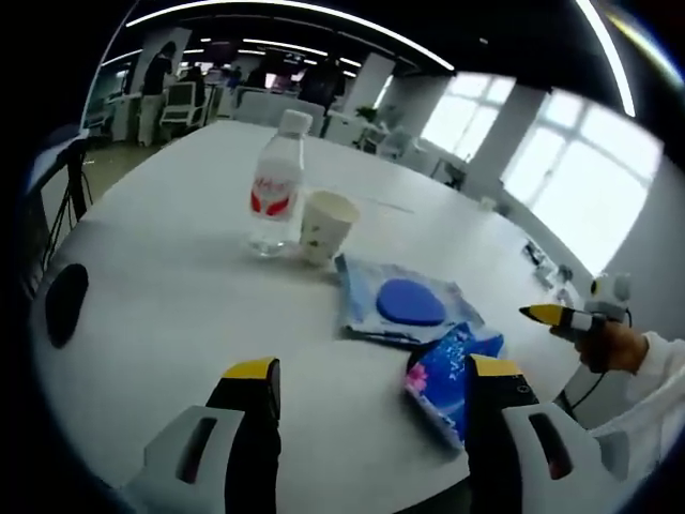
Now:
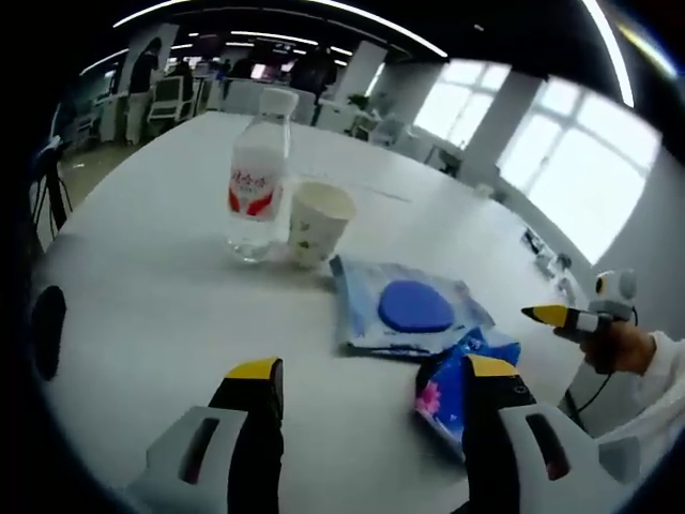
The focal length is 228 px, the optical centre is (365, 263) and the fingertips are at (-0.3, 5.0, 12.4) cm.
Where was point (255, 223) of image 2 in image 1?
[272, 222]
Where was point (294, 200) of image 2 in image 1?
[307, 206]
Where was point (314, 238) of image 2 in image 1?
[323, 238]
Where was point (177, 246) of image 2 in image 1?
[200, 240]
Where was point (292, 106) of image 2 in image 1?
[308, 125]
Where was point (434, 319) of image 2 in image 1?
[426, 315]
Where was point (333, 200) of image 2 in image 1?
[340, 207]
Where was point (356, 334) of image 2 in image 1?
[355, 320]
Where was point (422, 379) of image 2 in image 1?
[411, 363]
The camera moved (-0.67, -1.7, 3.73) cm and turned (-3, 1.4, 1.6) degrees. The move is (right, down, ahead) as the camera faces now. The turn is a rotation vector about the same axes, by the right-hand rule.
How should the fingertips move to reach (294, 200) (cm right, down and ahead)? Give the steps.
In image 1: (307, 206)
Lens distortion: small
Corrected for the turn = (307, 206) rotated by (3, -1.4, -1.6) degrees = (298, 194)
Shift in y = 194 - 200 = -6 px, too small to triangulate
Estimated depth ≈ 21.4 cm
Right of the camera ≈ -7.0 cm
Down from the camera ≈ -6.3 cm
From the fingertips = (right, down, depth) - fingertips = (-7.0, -6.3, 21.4) - (-0.3, 5.0, 12.4) = (-6.7, -11.3, 9.0) cm
Is that point where the fingertips would close? no
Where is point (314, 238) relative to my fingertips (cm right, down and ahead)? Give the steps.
In image 1: (323, 238)
Lens distortion: small
Corrected for the turn = (323, 238) rotated by (3, -1.4, -1.6) degrees = (316, 227)
Shift in y = 227 - 238 = -11 px
Pixels from centre = 227 - 263 = -36 px
Depth = (focal length × move down - pixels from centre × move ahead) / shift = (228 × (-1.7) - (-36) × 3.73) / (-11) = (-387.6 - (-134.28)) / (-11) = -253.32 / (-11) = 23.0 cm
Right of the camera = (x - centre x) × depth / focal length = (314 - 365) × 23.0 / 228 = -5.1 cm
Down from the camera = (y - centre y) × depth / focal length = (238 - 263) × 23.0 / 228 = -2.5 cm
From the fingertips = (right, down, depth) - fingertips = (-5.1, -2.5, 23.0) - (-0.3, 5.0, 12.4) = (-4.8, -7.5, 10.6) cm
Is that point where the fingertips would close? no
